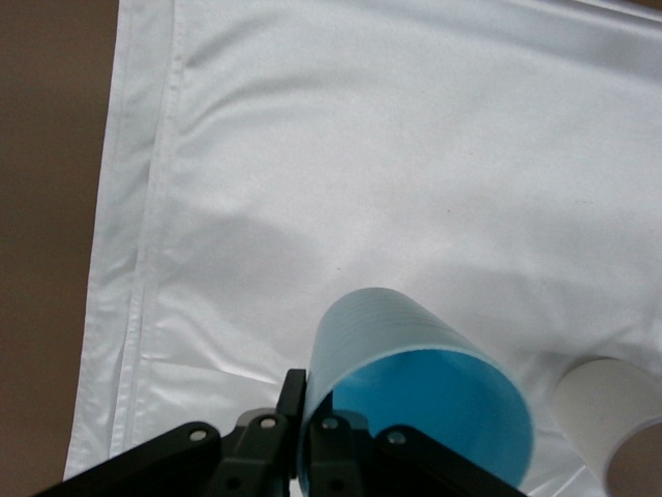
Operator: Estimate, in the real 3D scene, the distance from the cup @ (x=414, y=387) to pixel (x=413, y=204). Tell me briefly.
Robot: Estimated: 16.6 centimeters.
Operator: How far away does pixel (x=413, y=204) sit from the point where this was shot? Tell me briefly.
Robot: Depth: 32.7 centimeters.
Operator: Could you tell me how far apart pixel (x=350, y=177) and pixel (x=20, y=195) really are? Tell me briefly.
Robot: Looks like 27.9 centimeters.
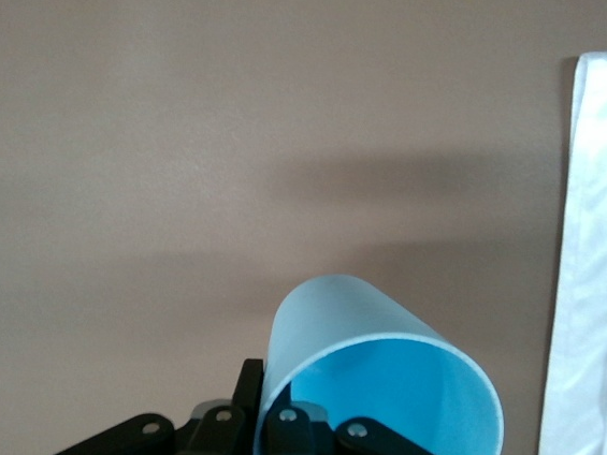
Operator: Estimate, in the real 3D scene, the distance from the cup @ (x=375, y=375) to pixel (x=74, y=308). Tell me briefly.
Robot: Estimated: 23.8 centimeters.
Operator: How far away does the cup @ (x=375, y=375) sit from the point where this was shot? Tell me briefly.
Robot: Depth: 20.3 centimeters.
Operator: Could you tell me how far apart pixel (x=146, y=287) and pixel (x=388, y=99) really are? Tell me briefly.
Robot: Looks like 22.1 centimeters.
